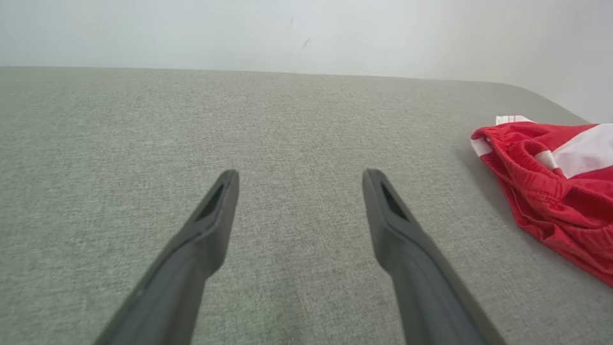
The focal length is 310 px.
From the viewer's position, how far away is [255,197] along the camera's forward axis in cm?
20.1

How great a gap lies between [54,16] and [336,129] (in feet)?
1.495

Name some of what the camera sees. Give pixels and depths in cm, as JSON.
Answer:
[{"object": "garment", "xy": [584, 197], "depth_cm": 21.9}]

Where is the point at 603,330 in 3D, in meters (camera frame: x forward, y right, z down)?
(0.184, 0.184, 0.098)

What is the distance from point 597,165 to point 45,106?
18.10 inches

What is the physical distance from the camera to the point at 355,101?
36.2 centimetres

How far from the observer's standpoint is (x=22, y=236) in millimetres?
146

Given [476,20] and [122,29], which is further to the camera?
[476,20]

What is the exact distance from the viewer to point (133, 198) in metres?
0.178

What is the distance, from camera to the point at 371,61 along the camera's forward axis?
2.067ft

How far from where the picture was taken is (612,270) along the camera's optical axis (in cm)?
20.2

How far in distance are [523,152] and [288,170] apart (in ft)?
0.614

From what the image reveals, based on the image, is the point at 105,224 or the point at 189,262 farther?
the point at 105,224

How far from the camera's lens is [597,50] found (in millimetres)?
786

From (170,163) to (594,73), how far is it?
1.125 m

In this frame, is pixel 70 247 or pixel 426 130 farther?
pixel 426 130

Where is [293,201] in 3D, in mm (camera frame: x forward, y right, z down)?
(205, -9, 20)

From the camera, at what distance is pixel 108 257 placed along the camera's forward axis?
0.148 meters
